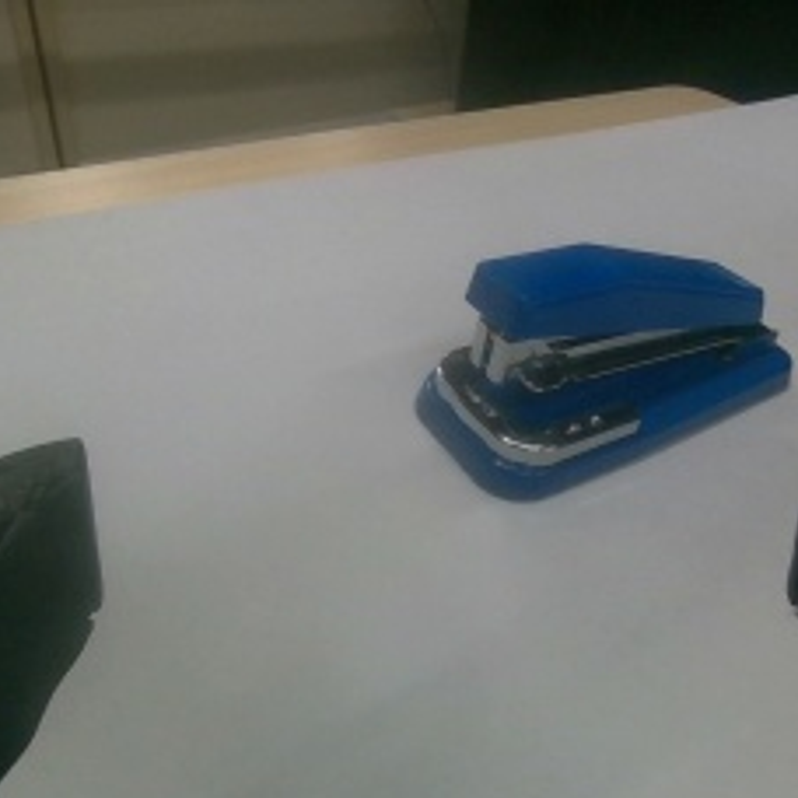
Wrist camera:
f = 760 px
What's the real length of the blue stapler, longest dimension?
11.4 centimeters

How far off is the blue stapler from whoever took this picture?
23.6 centimeters

